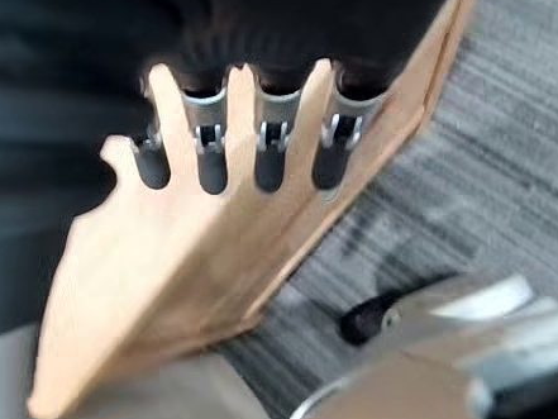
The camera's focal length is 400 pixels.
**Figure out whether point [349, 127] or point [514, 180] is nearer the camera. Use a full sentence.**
Measured from the camera, the closer of point [514, 180] and point [349, 127] is point [349, 127].

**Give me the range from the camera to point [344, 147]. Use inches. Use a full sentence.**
Point [344, 147] lies at roughly 6.0 inches from the camera.

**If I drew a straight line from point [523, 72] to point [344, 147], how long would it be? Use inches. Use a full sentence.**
Between point [523, 72] and point [344, 147], the distance is 25.8 inches.

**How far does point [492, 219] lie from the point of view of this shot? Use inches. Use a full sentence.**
The distance from the camera to point [492, 219] comes out to 25.3 inches.

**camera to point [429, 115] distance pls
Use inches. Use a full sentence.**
The depth of point [429, 115] is 26.1 inches.

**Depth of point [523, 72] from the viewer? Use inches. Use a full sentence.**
Point [523, 72] lies at roughly 26.9 inches from the camera.

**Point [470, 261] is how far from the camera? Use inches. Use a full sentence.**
The distance between the lens and point [470, 261] is 25.0 inches.

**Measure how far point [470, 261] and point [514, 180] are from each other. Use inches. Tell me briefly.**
Straight-line distance, point [470, 261] to point [514, 180]: 5.3 inches.

